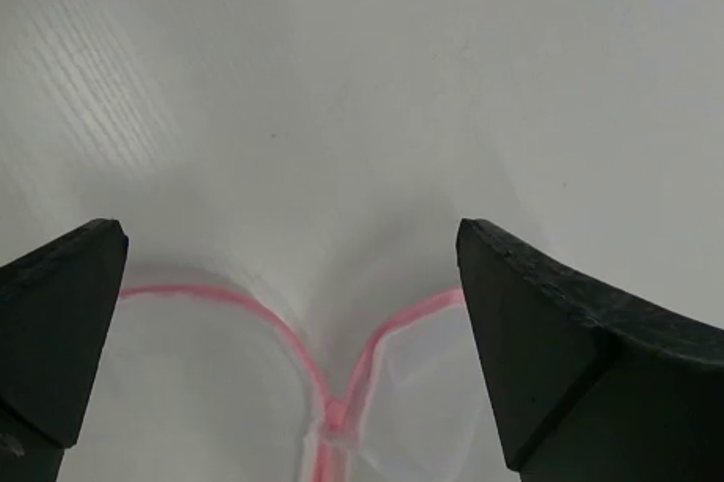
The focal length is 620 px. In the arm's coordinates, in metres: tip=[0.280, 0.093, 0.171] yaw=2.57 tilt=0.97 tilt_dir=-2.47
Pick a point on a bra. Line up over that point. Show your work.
Bra: at (217, 430)
Where the gripper would land: (158, 202)
Error right in the picture ≈ 0.026 m
Error up in the picture ≈ -0.113 m
Picture right, in the arm's axes = (cos(yaw), sin(yaw)) = (cos(2.57), sin(2.57)) = (-0.841, 0.541)
Picture up, in the arm's axes = (-sin(yaw), cos(yaw)) = (-0.541, -0.841)
Move = error right · picture right + error up · picture up = 0.026 · (-0.841, 0.541) + (-0.113) · (-0.541, -0.841) = (0.039, 0.109) m
Goal = tip + move = (0.280, 0.093) + (0.039, 0.109) = (0.319, 0.202) m
Length of the move = √(0.039² + 0.109²) = 0.116 m
Already lined up (within 0.02 m)? 0.116 ≥ 0.02, so no
